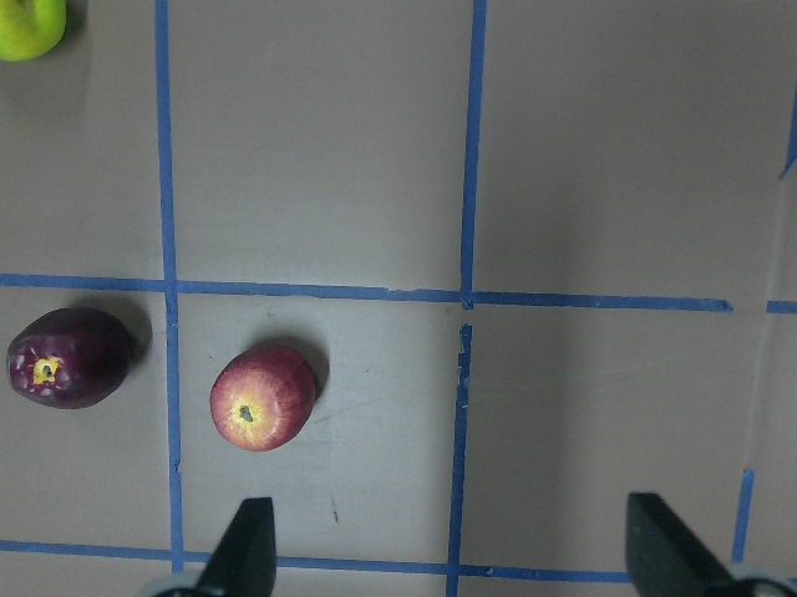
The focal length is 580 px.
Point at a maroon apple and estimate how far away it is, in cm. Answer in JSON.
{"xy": [64, 357], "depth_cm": 40.7}
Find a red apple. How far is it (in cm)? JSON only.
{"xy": [262, 398], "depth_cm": 41.5}
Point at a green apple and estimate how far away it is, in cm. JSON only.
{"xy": [29, 24], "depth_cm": 39.8}
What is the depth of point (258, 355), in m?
0.43
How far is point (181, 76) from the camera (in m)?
0.44
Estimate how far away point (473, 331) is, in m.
0.47
